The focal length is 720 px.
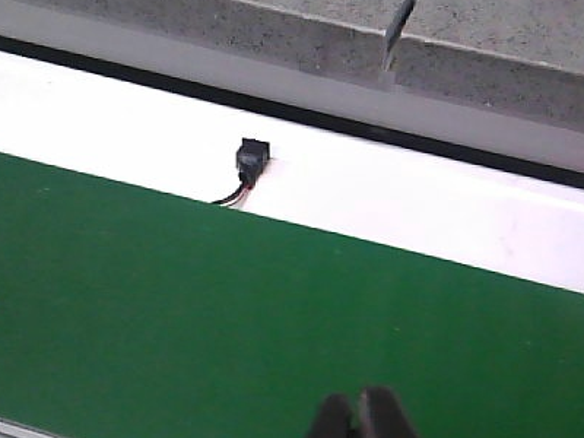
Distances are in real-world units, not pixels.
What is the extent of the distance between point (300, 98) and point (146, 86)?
13.0 centimetres

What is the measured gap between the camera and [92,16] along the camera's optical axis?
56.3 cm

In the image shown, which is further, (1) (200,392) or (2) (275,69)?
(2) (275,69)

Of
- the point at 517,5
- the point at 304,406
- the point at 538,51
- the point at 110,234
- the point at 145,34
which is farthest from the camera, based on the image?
the point at 145,34

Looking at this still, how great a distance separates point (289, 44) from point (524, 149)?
185mm

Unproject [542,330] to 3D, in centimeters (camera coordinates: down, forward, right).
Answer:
(5.3, 33.4, 12.0)

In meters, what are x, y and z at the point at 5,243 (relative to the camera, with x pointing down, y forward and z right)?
(0.012, 0.371, -0.141)

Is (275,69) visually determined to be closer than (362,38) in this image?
No

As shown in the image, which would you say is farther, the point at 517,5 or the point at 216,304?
the point at 517,5

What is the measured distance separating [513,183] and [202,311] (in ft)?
0.914

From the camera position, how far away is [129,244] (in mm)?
372

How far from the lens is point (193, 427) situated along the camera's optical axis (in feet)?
0.976

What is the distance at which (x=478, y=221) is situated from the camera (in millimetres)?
489

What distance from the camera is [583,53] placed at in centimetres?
47.0

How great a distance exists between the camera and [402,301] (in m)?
0.346

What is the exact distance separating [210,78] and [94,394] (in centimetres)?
32.3

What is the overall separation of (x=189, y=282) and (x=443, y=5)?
11.26 inches

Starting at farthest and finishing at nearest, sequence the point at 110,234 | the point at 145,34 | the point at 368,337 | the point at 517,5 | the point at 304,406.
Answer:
the point at 145,34 → the point at 517,5 → the point at 110,234 → the point at 368,337 → the point at 304,406

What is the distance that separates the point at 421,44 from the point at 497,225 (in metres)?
0.132

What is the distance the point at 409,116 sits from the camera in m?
0.530

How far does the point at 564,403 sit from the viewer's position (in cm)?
30.7

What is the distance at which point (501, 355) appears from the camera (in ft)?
1.063

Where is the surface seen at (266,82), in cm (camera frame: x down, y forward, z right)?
(-10.3, 55.5, -1.9)
